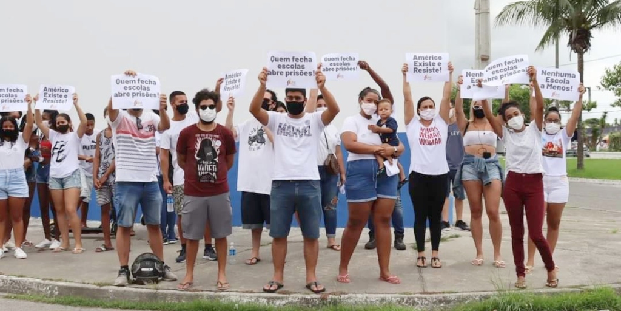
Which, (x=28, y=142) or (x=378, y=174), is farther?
(x=28, y=142)

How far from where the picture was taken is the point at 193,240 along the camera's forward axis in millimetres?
5371

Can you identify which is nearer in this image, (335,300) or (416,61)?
(335,300)

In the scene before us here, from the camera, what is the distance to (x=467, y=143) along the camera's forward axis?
255 inches

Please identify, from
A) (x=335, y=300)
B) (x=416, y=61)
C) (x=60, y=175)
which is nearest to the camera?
(x=335, y=300)

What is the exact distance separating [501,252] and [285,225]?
322 cm

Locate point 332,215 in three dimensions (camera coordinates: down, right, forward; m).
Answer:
(0.78, 0.28, 7.20)

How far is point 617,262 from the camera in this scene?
6.35 meters

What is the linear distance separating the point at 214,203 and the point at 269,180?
3.91 feet

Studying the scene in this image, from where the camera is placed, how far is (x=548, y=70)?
5.73 metres

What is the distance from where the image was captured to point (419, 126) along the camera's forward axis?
6.07 m

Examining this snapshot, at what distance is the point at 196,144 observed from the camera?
5.26 m

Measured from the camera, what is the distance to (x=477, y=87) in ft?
19.6

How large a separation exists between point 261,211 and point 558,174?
3332 millimetres

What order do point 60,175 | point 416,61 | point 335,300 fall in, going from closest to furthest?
point 335,300 < point 416,61 < point 60,175

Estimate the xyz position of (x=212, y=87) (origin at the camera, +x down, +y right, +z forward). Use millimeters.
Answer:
(-1193, -1713, 9695)

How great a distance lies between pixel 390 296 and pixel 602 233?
518 centimetres

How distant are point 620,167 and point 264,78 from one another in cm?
3014

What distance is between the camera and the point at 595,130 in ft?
167

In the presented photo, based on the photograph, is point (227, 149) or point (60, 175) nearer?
point (227, 149)

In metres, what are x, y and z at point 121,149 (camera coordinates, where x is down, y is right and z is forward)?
(-0.06, -1.96, 5.74)

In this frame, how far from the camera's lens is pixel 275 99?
6.66 metres

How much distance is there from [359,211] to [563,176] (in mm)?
2262
